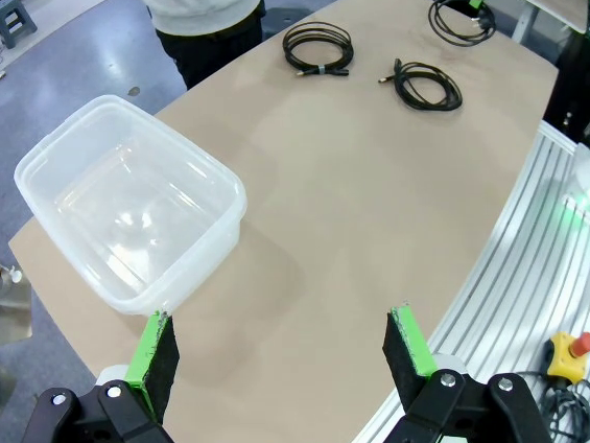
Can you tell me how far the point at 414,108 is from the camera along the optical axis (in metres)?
0.665

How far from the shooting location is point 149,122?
49.5 centimetres

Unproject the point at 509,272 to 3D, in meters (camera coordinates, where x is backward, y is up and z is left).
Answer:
(-0.665, -0.100, -0.425)

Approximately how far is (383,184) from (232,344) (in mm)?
330

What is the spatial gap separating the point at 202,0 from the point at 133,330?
68.3 cm

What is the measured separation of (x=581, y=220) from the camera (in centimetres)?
72.6

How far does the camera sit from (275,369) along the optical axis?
0.439 meters

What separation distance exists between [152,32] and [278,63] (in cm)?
217.1

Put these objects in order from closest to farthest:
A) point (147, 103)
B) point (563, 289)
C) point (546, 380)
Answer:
point (546, 380)
point (563, 289)
point (147, 103)

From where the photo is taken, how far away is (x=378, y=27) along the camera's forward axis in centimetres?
82.5

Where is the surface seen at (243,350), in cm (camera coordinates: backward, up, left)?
(-45.0, -16.1, 6.3)

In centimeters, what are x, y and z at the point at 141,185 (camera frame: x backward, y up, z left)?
(-57.0, 5.8, 24.5)

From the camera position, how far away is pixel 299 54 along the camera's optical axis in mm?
756

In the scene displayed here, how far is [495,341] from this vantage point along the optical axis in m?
0.595

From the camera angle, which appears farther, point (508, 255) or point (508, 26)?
point (508, 26)

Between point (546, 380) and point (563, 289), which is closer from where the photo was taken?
point (546, 380)

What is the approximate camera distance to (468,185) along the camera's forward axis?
585 mm

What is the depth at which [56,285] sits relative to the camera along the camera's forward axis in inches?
19.04

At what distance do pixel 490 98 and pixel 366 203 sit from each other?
41.4 cm

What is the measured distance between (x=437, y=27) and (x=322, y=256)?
0.718 m

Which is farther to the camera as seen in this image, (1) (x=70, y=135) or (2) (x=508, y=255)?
(2) (x=508, y=255)

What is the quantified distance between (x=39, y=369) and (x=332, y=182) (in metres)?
1.458

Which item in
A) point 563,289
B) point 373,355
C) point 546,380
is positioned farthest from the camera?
point 563,289
